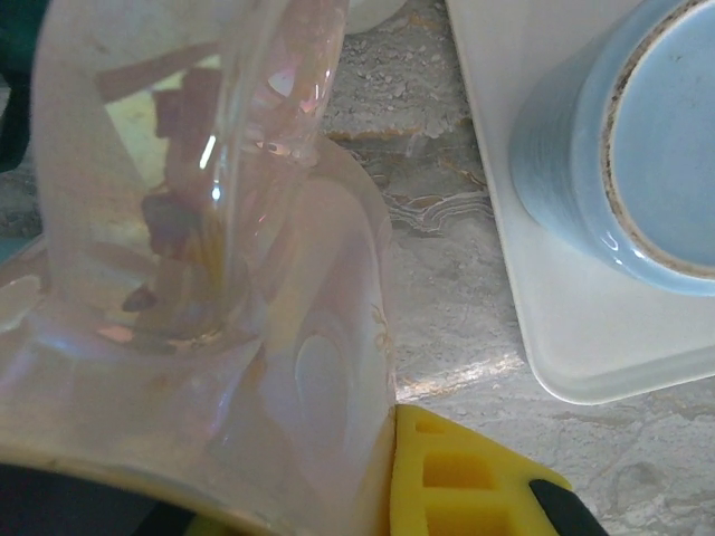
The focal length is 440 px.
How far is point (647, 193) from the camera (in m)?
0.136
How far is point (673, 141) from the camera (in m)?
0.133
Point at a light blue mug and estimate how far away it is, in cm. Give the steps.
Position in the image: (611, 150)
Opposite edges: (612, 28), (612, 266)
Size in pixels = 266 - 28 = 238 px
Real size ≈ 7.5 cm
Distance = focal length × real size / size in pixels = 440 × 7.5 / 238 = 13.9 cm
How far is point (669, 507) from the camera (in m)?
0.263
